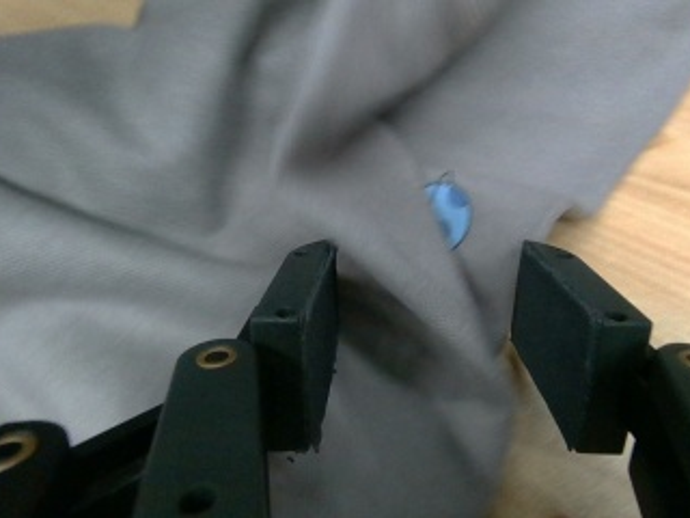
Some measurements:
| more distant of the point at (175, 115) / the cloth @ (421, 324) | the point at (175, 115) |
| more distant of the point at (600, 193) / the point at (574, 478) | the point at (600, 193) |
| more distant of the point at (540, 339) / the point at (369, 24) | the point at (369, 24) |
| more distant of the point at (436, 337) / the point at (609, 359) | the point at (436, 337) |
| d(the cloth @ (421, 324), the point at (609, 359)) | 4cm |
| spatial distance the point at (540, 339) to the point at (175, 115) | 11cm |
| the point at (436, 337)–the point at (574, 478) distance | 4cm |
